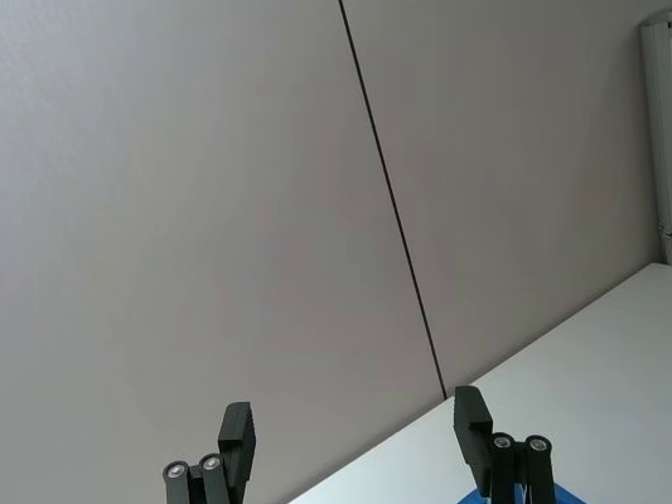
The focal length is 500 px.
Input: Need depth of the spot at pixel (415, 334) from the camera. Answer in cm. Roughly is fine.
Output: 58 centimeters
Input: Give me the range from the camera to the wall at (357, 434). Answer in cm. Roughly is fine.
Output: 56 centimeters
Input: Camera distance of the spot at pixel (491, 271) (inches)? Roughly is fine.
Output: 24 inches
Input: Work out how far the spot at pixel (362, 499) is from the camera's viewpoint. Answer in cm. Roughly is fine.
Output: 50 centimeters
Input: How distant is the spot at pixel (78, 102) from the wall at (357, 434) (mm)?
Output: 428 millimeters
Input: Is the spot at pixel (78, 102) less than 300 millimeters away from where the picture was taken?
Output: No
